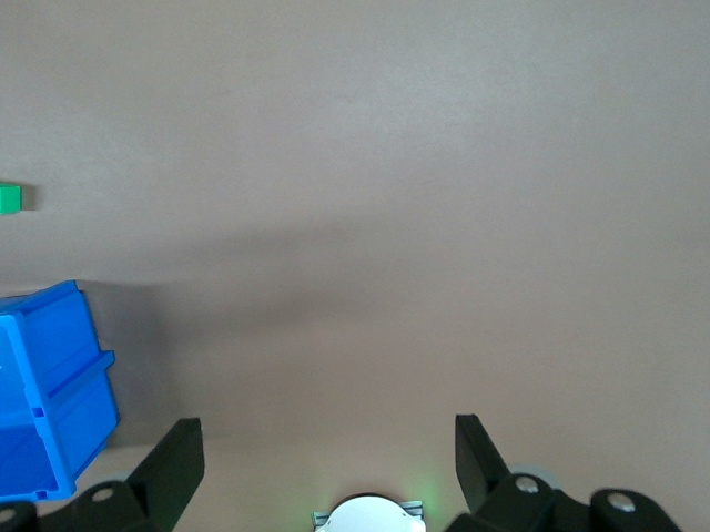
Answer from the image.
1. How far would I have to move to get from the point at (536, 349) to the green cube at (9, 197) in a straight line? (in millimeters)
760 millimeters
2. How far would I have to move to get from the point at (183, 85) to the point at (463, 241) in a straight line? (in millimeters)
422 millimeters
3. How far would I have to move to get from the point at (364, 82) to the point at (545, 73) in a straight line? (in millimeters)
228 millimeters
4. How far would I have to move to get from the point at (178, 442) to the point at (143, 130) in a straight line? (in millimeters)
544 millimeters
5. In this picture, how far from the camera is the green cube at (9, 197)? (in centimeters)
56.3 centimeters
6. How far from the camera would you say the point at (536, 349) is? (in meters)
0.634 meters
